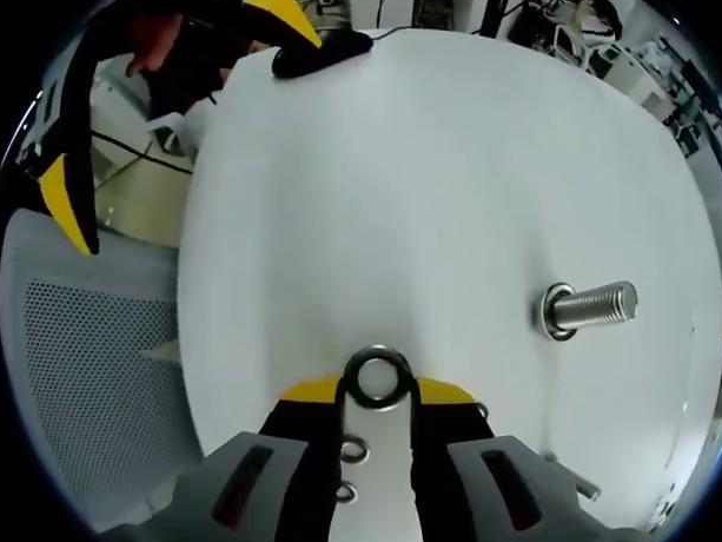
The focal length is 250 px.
How far from pixel (x=292, y=357) is pixel (x=416, y=306)? (Unit: m) ~0.074 m.
I want to know how far pixel (x=370, y=272) is from the camera. (Unit: m) ~0.138 m.
How far is pixel (x=416, y=306) from where the picture was taken? (Unit: m) ~0.132 m.
What's the distance to pixel (x=522, y=312) from the camera position? (Unit: m) ~0.126 m.
How far away from the viewer does pixel (x=218, y=423) sit? (Unit: m) ~0.122 m.
How far from the camera would you say pixel (x=292, y=357) is? (Unit: m) ~0.130 m.
How far into the scene is pixel (x=266, y=293), counting from the camera? (Unit: m) ~0.139 m.
What's the camera's distance to pixel (x=511, y=317)? (Unit: m) ~0.126 m.
